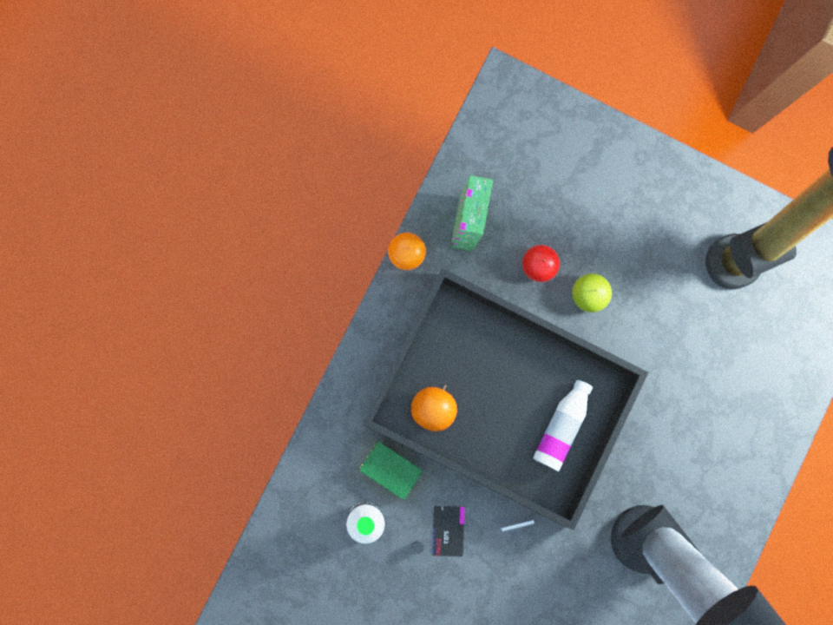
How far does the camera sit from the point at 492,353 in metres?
2.096

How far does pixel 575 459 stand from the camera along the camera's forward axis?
2084 mm

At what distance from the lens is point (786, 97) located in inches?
102.37

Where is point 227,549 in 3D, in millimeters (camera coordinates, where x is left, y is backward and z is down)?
(432, -2704, 544)

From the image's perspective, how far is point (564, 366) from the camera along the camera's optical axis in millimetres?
2100

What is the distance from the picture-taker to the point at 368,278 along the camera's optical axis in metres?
2.788

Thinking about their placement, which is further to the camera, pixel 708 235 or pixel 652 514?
pixel 708 235

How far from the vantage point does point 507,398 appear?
6.853 ft

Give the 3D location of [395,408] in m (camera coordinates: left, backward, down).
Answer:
(0.037, -2.076, 0.169)

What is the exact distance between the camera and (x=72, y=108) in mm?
2794

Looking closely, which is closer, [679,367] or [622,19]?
[679,367]

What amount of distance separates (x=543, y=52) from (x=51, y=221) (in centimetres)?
124.1

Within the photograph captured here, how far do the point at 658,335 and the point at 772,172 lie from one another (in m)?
0.946

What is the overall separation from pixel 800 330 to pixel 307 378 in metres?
1.141

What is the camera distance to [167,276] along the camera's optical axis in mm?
2764

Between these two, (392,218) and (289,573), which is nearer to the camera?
(289,573)

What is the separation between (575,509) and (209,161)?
129.8 cm
